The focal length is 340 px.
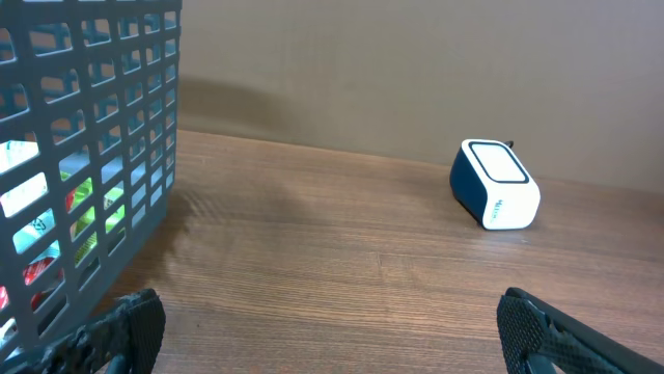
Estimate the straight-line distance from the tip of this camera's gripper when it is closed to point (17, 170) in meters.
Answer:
0.16

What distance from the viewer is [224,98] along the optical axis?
581 mm

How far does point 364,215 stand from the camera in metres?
0.45

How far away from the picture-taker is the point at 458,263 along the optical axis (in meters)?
0.39

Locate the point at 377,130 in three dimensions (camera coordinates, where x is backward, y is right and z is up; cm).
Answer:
(-60.9, 8.0, 10.4)

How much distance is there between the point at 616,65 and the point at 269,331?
66.4 centimetres

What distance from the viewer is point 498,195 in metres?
0.44

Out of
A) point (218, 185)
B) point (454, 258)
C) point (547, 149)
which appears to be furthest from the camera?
point (547, 149)

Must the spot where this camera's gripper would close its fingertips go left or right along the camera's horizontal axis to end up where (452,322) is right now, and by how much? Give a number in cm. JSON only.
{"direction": "right", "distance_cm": 11.5}

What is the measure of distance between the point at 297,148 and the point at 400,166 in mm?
189

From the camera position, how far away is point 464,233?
0.45 metres

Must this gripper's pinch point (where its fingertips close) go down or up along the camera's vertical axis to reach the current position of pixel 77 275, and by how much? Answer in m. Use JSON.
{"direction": "down", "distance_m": 0.026}

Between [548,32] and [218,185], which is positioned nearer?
[218,185]

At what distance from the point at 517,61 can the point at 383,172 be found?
0.28 m

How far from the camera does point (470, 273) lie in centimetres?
38.1

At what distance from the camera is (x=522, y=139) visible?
0.61 meters

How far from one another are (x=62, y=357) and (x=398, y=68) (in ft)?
1.85

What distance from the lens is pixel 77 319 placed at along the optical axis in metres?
0.24

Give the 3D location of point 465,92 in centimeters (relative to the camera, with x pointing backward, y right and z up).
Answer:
(-57.1, 22.6, 16.2)

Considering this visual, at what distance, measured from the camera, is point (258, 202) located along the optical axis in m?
0.45

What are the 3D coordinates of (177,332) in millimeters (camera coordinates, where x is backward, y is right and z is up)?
(-268, -124, -116)

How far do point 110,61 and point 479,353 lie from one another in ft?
1.17

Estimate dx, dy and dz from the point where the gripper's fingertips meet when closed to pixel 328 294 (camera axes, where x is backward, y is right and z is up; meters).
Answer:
(-0.230, -0.003, -0.069)

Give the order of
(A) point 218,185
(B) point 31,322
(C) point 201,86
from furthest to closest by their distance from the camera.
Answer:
(C) point 201,86 > (A) point 218,185 > (B) point 31,322

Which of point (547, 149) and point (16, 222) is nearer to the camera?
point (16, 222)

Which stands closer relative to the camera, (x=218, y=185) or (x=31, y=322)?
(x=31, y=322)

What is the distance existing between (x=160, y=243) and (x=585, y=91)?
686 mm
